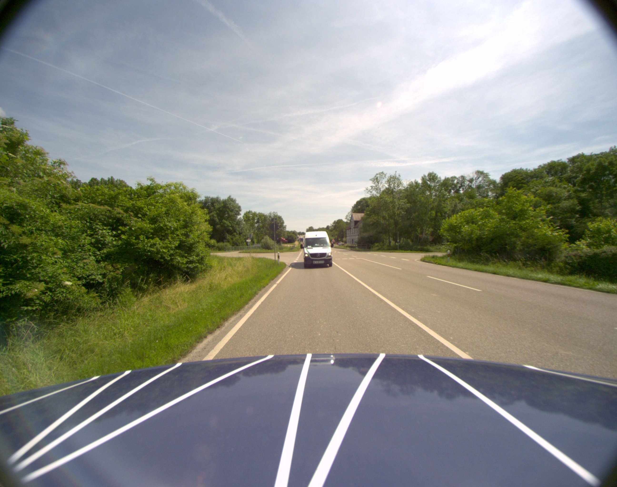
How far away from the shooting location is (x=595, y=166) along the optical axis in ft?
121

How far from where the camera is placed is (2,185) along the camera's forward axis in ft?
17.0

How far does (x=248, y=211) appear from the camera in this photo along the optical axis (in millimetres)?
73563

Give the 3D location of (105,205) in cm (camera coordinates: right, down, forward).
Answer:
(-623, -123, 662)

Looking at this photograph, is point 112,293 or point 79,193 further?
point 79,193

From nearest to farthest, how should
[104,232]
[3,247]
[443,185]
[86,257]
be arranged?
[3,247] → [86,257] → [104,232] → [443,185]

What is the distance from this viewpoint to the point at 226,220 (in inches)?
2163

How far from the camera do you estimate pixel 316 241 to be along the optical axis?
1749 centimetres

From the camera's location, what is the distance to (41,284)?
3.79 meters

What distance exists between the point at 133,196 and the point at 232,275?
239 inches

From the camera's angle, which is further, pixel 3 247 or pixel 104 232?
pixel 104 232

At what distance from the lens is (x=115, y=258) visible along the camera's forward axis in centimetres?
635

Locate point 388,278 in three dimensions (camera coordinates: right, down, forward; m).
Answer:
(3.64, 1.50, 9.97)

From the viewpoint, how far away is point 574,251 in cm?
1102

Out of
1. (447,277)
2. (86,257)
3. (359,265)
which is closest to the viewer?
(86,257)

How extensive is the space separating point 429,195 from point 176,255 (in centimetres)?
4632

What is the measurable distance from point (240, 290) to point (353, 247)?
45537mm

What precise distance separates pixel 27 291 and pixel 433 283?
11033 mm

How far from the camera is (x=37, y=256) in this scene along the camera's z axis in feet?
13.2

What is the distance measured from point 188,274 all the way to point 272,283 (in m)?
4.41

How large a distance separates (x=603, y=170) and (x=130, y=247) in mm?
63298

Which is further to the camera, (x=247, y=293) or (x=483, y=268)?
(x=483, y=268)

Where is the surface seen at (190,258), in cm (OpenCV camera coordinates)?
(-585, 61, 1066)
